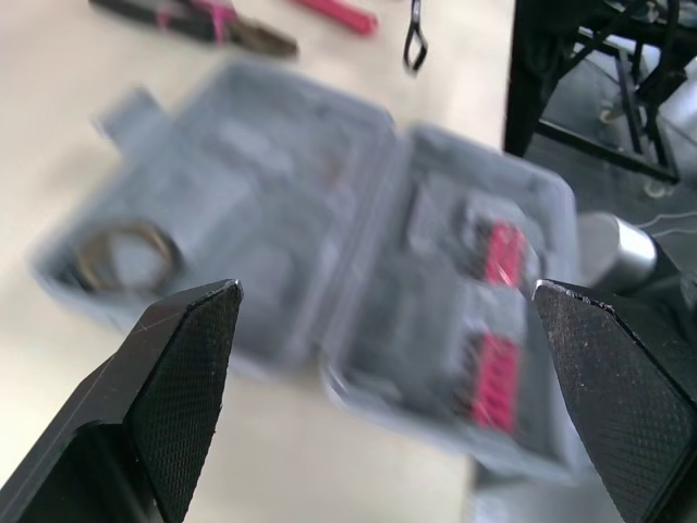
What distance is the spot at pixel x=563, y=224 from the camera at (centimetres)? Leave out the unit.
27.1
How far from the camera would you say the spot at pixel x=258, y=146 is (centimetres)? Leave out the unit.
25.2
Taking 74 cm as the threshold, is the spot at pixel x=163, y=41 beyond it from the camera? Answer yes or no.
no
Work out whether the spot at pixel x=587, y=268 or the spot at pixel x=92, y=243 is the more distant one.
spot at pixel x=587, y=268
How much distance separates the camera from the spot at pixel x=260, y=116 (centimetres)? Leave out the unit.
28.1
